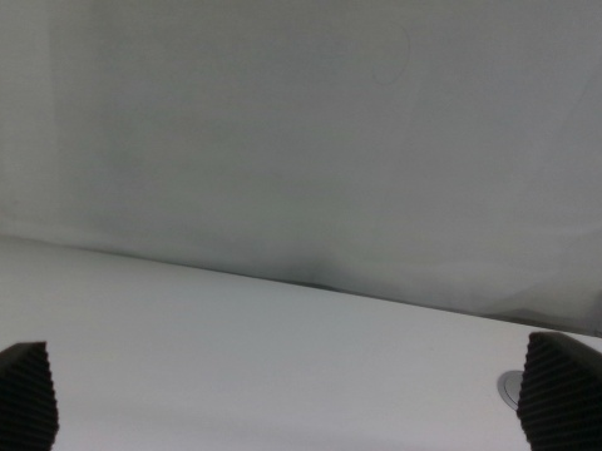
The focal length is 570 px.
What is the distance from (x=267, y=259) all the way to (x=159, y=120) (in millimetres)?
194

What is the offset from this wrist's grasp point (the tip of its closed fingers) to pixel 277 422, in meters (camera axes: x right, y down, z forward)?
(-0.019, 0.131, 0.351)

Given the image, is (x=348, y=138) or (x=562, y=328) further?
(x=562, y=328)

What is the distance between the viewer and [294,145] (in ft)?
1.817

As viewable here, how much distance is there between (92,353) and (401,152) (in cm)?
34.6

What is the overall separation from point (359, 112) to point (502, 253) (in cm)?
22.9

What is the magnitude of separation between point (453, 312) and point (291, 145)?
28.2 centimetres

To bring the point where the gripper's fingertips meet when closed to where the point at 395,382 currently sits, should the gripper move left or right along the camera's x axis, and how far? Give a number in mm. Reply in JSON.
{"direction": "right", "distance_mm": 87}

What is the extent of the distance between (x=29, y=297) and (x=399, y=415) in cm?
37.1

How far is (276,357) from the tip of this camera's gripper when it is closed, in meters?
0.423

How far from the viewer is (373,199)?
58.6 centimetres

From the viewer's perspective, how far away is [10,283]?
0.563 m

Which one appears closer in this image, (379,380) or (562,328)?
(379,380)

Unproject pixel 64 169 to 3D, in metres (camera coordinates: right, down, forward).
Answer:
(-0.245, -0.058, 0.576)

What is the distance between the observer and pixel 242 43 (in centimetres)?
49.8

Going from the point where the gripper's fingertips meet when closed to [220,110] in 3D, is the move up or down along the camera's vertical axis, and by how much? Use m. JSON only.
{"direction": "up", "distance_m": 0.142}

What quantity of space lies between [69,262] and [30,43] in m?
0.230

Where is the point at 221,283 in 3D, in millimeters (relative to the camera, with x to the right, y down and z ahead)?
(-86, 63, 609)

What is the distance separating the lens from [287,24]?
0.488 m

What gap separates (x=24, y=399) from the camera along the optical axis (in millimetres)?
103

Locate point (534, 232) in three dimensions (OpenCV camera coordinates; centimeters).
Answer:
(24.2, 0.7, 60.9)

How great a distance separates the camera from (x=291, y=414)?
0.480 metres

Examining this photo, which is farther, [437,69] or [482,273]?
[482,273]

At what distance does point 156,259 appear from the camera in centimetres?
63.8

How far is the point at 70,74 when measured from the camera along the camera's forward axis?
0.517 meters
